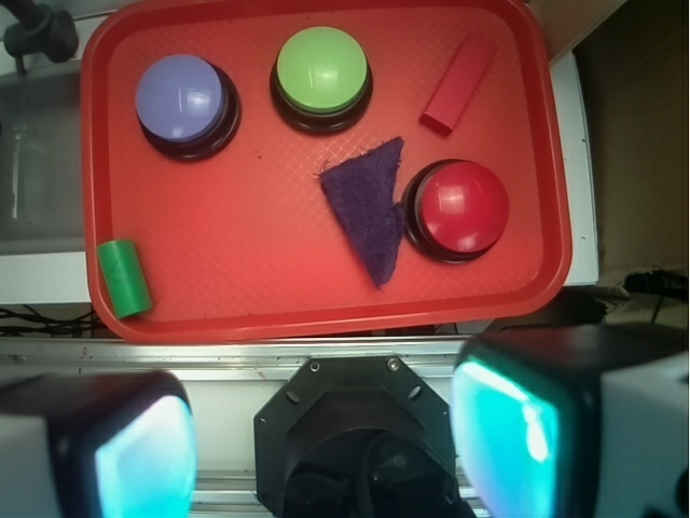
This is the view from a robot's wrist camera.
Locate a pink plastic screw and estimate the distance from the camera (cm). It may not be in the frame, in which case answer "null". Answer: null
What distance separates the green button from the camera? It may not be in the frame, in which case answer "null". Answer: Looks like 27.5 centimeters.
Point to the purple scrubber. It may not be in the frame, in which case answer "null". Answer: [369, 212]
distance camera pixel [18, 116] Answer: 31.0 centimeters or so.
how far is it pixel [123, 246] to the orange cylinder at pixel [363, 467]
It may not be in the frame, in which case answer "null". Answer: null
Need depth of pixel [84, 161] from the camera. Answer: Depth: 29.2 centimeters.
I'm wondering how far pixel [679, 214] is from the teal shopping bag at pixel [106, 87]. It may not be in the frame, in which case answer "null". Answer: null
